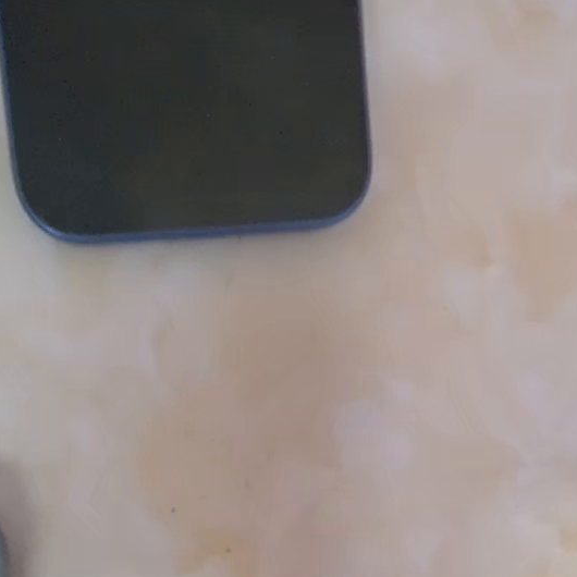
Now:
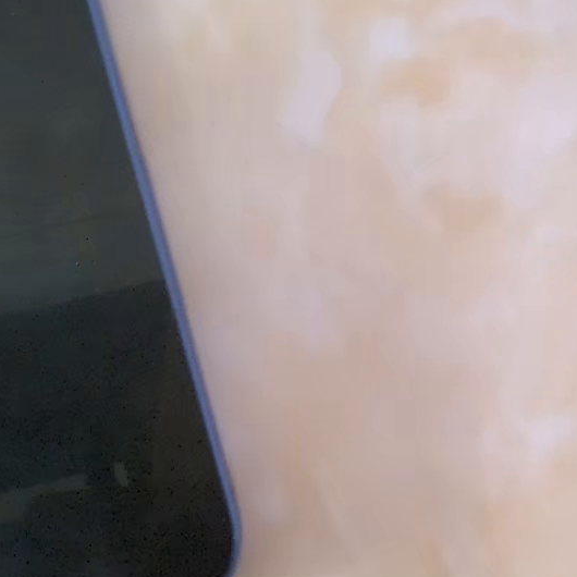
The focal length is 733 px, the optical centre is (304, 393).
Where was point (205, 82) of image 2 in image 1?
out of view
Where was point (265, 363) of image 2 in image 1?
[394, 76]
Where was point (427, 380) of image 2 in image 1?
[495, 119]
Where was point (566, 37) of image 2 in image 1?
out of view
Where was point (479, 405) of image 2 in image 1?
[526, 146]
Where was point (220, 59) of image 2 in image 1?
out of view
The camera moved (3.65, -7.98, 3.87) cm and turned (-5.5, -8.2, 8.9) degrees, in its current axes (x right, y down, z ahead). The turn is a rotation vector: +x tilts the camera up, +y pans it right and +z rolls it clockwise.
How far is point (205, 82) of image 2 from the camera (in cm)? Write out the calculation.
In image 1: out of view, so can't triangulate
Depth ≈ 10.5 cm
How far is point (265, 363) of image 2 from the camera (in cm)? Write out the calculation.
In image 1: (394, 76)
Lens distortion: small, but non-square pixels can throw off triangulation
Depth ≈ 11.1 cm
